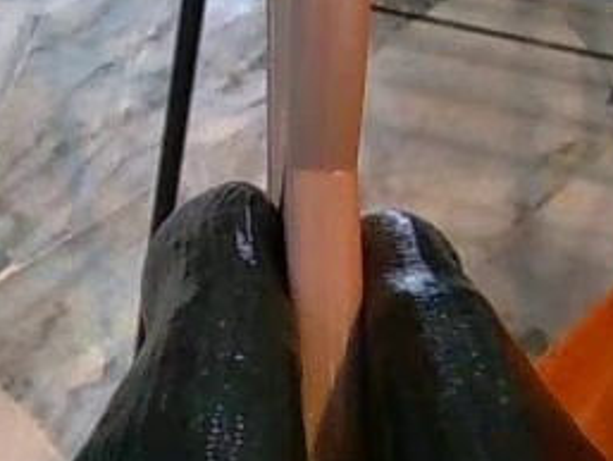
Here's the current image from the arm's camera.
> is the point at (x=72, y=142) closer than 3m to the camera
Write 1 for yes and 0 for no.
1
> is the point at (x=356, y=223) closer than 0.2m to the camera
Write 1 for yes and 0 for no.
1
> is the point at (x=65, y=161) closer than 2m to the camera
Write 1 for yes and 0 for no.
1
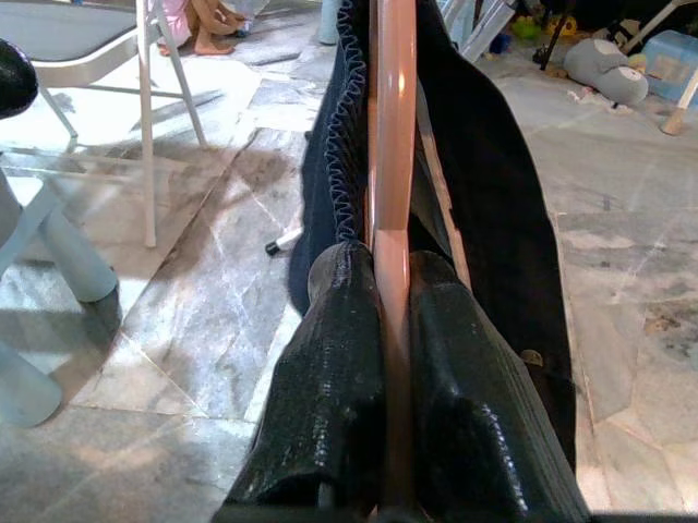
> is the point at (x=268, y=167) closer than 0.8m to the camera
Write 1 for yes and 0 for no.
0
> is the point at (x=45, y=505) closer than 2m to the camera
Write 1 for yes and 0 for no.
1
> is the point at (x=348, y=122) closer than 0.06m to the camera
Write 1 for yes and 0 for no.
0
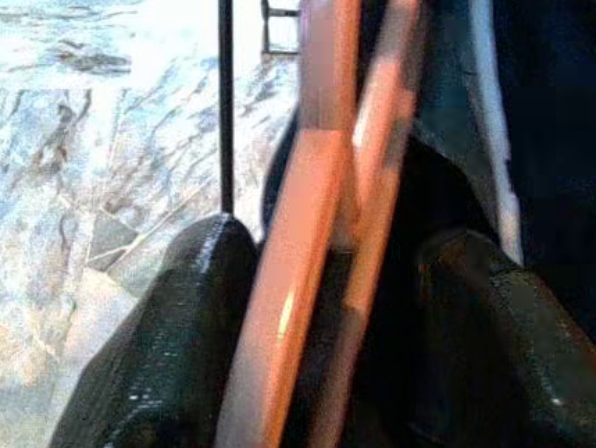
> is the point at (x=70, y=145) closer than 2m to the camera
Write 1 for yes and 0 for no.
1
> is the point at (x=197, y=301) closer than 0.1m to the camera
Write 1 for yes and 0 for no.
1
> is the point at (x=120, y=131) closer than 2m to the camera
Write 1 for yes and 0 for no.
1
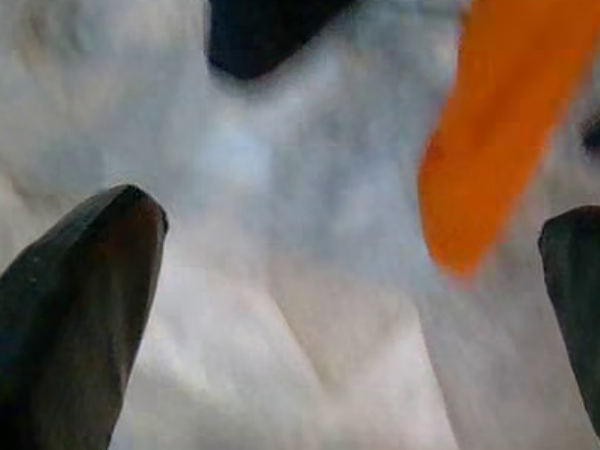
> is the point at (x=295, y=225) closer than 1m to the camera
Write 1 for yes and 0 for no.
1
> is the point at (x=274, y=399) closer than 0.5m to the camera
Write 1 for yes and 0 for no.
0
> is the point at (x=97, y=419) closer than 0.044m to the camera
Write 1 for yes and 0 for no.
0
